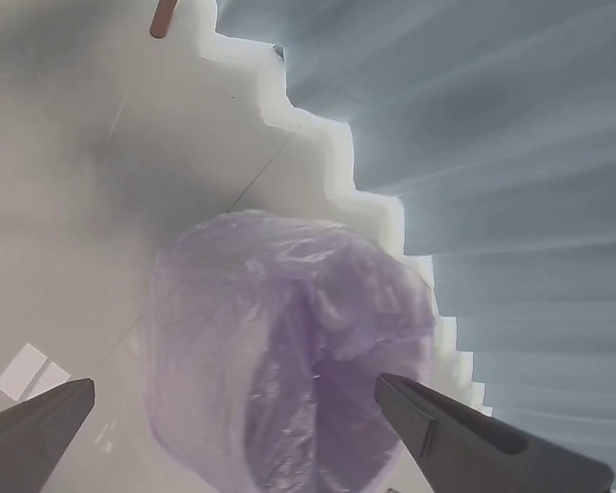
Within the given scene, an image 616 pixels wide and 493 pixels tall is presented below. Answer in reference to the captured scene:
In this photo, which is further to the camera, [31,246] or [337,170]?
[337,170]

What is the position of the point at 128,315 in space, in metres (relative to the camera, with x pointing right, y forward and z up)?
(-0.232, 0.345, -0.095)

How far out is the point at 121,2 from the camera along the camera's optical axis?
1.242 ft

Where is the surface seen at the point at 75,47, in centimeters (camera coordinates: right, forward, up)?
(-34.8, 32.1, 32.1)

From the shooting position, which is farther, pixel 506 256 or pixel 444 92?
pixel 506 256

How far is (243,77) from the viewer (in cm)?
52.9

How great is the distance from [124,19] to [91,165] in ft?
0.986

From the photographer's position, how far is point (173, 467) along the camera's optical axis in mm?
351

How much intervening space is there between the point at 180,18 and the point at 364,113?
397 mm

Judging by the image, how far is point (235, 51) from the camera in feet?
1.733

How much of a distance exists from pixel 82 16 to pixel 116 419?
643 millimetres

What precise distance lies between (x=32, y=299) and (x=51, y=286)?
1.18 inches

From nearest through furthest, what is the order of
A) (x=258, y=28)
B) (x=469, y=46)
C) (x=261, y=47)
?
(x=469, y=46) < (x=258, y=28) < (x=261, y=47)

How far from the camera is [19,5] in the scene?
252 millimetres

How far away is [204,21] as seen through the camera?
485mm

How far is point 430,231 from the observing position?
712 millimetres

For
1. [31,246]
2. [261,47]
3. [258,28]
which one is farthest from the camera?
[261,47]

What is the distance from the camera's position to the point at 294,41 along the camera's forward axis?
46.8 cm

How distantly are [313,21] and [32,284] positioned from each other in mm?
570

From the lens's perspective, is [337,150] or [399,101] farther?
[337,150]

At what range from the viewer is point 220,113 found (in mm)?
484

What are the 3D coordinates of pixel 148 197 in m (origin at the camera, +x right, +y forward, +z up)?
(-0.223, 0.383, 0.070)

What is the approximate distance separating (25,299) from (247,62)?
0.572m
